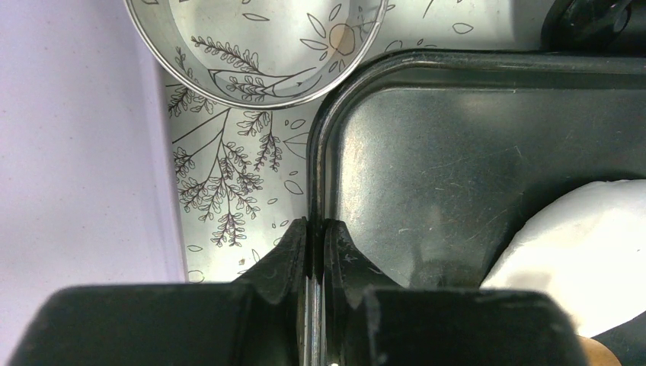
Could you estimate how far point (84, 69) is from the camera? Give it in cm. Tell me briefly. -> Roughly 11.4 cm.
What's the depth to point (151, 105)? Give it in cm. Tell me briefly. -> Maybe 12.2 cm.
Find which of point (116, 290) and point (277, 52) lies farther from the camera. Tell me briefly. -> Probably point (277, 52).
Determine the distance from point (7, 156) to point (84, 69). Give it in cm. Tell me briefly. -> approx 4.5 cm
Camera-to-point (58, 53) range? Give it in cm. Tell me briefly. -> Maybe 11.1 cm.
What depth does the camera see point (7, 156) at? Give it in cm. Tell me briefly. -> Depth: 12.0 cm.
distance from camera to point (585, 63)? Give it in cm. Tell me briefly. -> About 12.3 cm.
